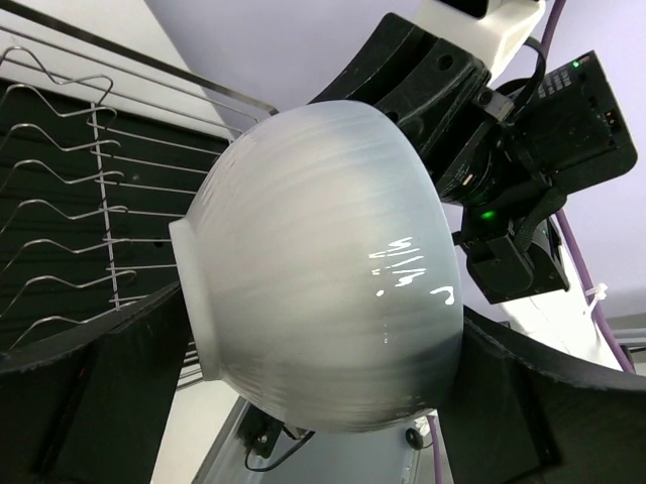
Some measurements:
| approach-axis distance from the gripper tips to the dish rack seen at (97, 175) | 211 millimeters |
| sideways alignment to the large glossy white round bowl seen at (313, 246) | right 4 millimeters |
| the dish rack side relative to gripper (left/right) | left |
